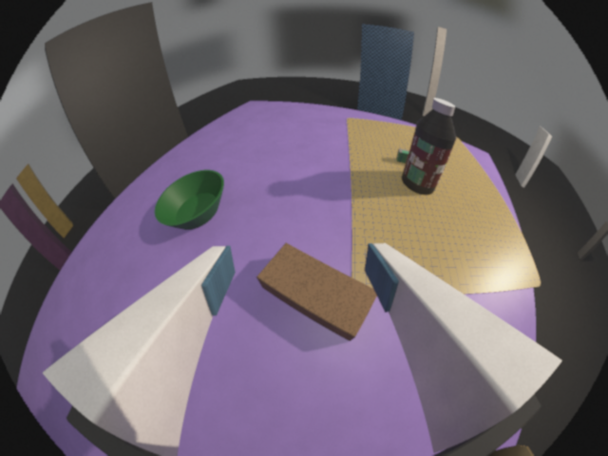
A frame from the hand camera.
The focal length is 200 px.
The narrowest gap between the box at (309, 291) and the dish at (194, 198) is 10.5 cm.
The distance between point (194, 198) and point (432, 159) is 35.1 cm.
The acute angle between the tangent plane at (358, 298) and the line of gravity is 90°.
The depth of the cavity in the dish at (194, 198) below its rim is 3.0 cm.
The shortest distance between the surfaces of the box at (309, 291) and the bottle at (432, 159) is 18.5 cm.
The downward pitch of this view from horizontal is 51°.
